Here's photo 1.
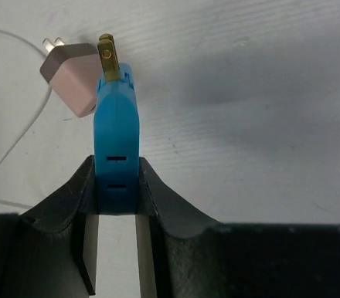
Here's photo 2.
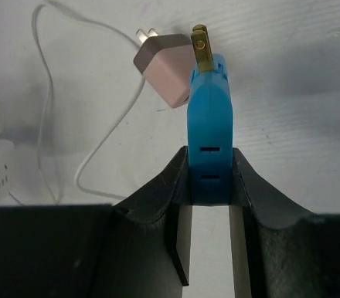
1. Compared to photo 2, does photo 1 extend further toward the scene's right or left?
right
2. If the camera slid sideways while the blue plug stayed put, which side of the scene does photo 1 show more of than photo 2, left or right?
right
